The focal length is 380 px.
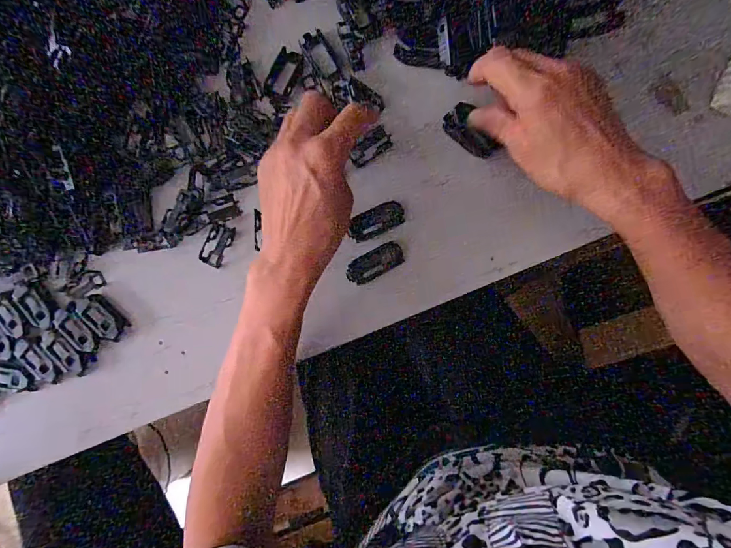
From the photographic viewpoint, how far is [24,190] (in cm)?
33.1

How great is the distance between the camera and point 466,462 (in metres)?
0.377

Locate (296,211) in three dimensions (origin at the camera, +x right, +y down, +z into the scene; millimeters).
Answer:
(-46, -42, 252)

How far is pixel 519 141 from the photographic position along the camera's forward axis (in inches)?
10.51

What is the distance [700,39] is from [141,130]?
0.485 metres

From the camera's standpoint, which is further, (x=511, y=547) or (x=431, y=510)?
(x=431, y=510)

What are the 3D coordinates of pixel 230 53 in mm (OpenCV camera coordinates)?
(-127, -207, 354)

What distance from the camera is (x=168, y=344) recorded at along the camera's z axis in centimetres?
35.0

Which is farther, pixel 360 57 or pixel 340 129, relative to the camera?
pixel 360 57

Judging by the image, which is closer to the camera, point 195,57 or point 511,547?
point 511,547

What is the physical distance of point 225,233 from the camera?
348mm

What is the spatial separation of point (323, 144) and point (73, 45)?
26.6 centimetres

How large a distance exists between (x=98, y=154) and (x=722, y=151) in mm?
526

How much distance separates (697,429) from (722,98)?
0.908 ft

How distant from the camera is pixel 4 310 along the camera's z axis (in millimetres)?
356

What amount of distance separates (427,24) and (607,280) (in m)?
0.300

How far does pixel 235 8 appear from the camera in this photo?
358mm

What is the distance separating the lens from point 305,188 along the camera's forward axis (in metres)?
0.247

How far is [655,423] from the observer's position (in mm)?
350

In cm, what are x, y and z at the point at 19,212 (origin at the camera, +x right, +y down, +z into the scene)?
(-31.1, -5.5, 33.8)

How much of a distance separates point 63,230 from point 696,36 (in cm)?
57.0
